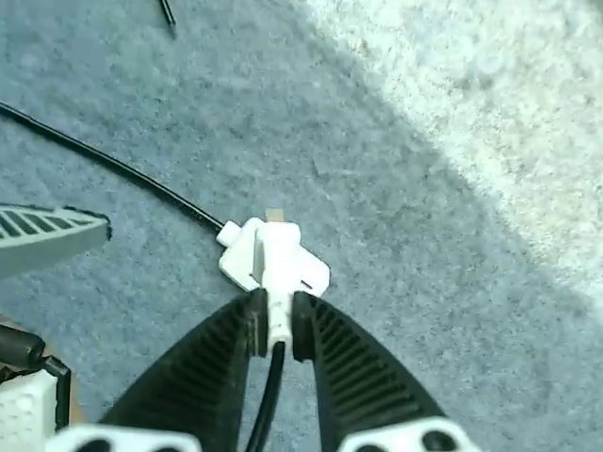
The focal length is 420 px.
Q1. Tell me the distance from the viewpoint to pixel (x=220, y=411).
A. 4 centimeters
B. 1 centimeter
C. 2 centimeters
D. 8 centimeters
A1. D

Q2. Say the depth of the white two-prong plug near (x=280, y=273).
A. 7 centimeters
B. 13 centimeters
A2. B

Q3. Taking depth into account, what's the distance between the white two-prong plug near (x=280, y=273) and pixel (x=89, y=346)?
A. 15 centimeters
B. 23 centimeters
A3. A

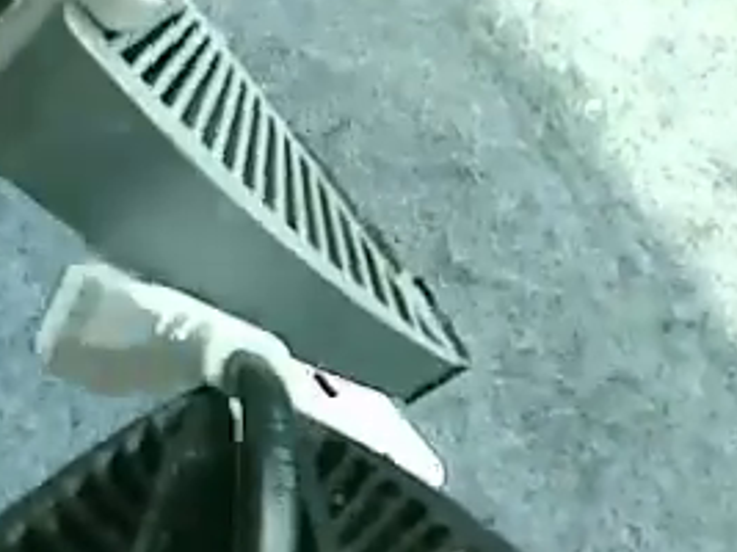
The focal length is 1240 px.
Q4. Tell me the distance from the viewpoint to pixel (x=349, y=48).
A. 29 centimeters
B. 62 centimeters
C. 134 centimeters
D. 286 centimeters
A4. A

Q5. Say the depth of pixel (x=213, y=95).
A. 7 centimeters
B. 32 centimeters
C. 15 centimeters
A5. C

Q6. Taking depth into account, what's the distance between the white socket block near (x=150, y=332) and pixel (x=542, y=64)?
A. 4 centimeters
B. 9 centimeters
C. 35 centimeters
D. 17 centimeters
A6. D

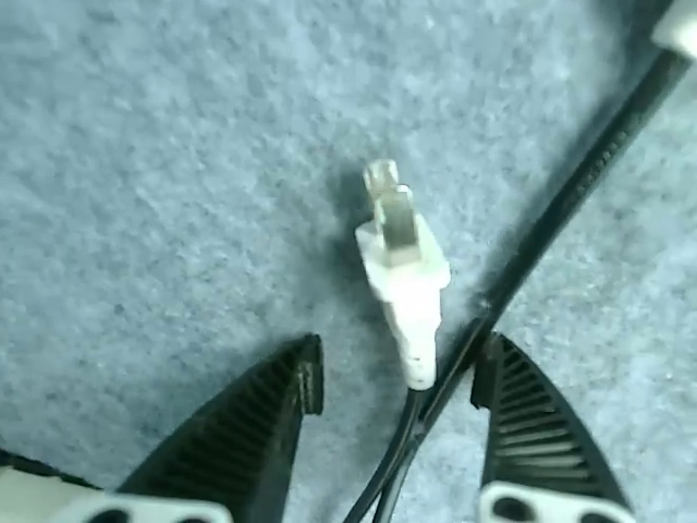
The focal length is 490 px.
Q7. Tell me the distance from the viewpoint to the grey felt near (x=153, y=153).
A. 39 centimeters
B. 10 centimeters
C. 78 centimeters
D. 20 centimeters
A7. B

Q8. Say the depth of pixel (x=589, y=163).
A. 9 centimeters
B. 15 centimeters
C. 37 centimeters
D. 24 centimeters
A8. A

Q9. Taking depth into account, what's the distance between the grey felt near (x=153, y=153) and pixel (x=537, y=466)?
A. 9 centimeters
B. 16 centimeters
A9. A

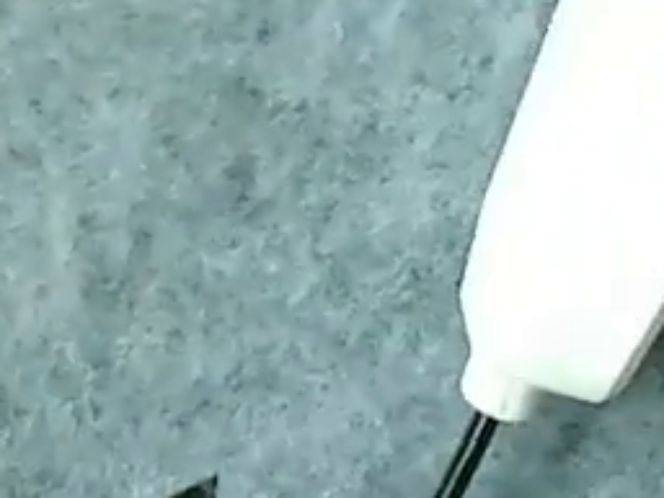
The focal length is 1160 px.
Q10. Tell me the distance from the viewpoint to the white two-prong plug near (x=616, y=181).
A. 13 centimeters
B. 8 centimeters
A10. A

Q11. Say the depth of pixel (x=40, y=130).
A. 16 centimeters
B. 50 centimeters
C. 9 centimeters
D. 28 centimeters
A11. A

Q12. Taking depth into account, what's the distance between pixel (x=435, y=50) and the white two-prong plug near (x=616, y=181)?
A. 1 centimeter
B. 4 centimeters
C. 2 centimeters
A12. B

